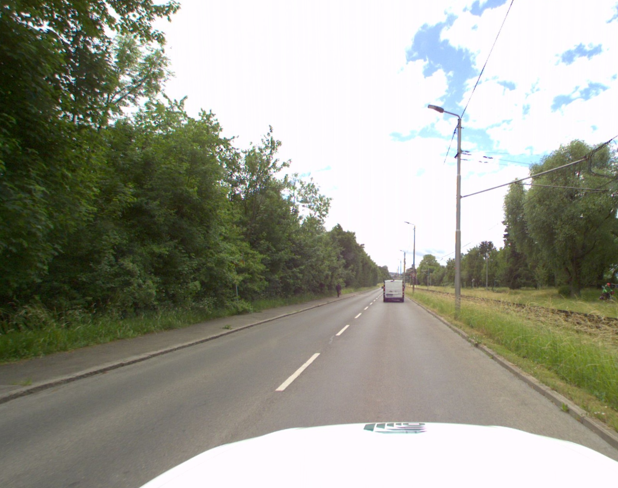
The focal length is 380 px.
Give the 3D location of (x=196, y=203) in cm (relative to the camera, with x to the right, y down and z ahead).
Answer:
(-415, -146, 1611)

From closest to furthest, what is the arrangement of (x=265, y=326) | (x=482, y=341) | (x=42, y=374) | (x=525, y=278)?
(x=42, y=374) < (x=482, y=341) < (x=265, y=326) < (x=525, y=278)

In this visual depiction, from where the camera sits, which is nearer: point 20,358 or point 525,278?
point 20,358

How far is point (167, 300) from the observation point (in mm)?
15737

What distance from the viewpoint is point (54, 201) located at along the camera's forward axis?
32.2 ft

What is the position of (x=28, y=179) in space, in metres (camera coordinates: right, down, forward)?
(-5.34, -1.17, 8.94)

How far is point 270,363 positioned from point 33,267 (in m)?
6.51

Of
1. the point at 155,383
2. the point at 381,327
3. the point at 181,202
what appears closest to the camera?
the point at 155,383

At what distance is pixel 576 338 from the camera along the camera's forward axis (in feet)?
15.0

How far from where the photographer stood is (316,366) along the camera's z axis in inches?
269

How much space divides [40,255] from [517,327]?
34.2 feet

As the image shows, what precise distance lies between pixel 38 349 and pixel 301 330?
251 inches

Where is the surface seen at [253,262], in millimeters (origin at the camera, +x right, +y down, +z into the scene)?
(-2734, 1039, 20988)

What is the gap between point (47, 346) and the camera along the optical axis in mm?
9127

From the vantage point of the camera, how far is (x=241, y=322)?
15303mm

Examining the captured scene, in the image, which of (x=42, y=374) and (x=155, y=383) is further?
(x=42, y=374)

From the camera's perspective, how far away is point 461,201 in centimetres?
1483

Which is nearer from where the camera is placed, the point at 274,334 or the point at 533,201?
the point at 274,334

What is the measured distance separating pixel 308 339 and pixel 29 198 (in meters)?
6.72

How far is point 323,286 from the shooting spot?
39649 mm

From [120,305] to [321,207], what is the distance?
30.2 meters

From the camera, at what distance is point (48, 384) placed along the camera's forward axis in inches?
261

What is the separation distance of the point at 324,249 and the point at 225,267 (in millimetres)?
21764
